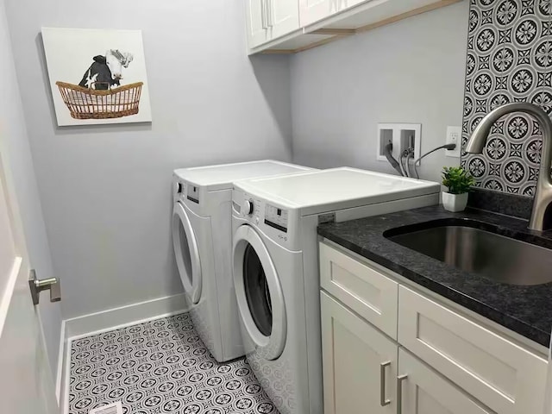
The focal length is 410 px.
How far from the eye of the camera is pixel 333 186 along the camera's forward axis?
5.35ft

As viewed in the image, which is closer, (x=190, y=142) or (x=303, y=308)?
(x=303, y=308)

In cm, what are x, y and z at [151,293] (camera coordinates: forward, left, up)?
(258, 79, -55)

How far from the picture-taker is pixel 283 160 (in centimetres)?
277

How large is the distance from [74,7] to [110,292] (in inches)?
62.9

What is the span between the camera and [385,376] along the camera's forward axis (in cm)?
114

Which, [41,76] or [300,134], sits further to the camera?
[300,134]

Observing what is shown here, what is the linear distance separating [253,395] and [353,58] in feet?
5.57

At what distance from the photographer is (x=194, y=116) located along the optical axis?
2.46 meters

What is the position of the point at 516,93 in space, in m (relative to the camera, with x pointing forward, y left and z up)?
(1.31, -0.77, 0.37)

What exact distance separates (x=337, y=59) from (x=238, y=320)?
1.46m

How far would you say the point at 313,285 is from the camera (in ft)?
4.59

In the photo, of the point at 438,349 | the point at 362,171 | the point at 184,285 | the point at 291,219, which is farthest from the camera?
the point at 184,285

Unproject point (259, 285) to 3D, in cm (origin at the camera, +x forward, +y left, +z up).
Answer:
(186, 8, -36)

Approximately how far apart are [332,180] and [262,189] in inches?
13.0

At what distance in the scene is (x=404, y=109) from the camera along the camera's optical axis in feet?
5.86

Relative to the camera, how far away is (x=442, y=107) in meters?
1.59

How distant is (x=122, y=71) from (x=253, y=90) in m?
0.78

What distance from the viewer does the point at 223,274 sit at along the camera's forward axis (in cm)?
196

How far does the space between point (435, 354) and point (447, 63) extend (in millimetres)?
1111

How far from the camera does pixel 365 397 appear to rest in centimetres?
126

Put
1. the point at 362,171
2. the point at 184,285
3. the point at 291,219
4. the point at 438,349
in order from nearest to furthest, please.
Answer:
the point at 438,349, the point at 291,219, the point at 362,171, the point at 184,285

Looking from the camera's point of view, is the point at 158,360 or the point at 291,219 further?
the point at 158,360
